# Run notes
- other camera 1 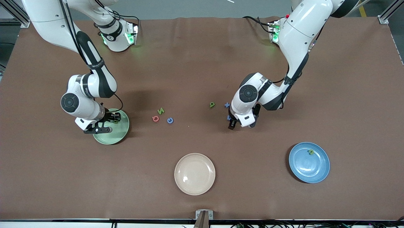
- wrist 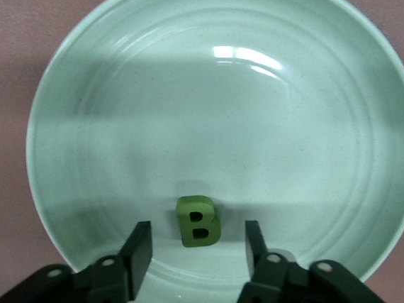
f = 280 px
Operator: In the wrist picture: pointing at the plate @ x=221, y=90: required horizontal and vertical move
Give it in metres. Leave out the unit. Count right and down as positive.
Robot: 0.014, -0.084
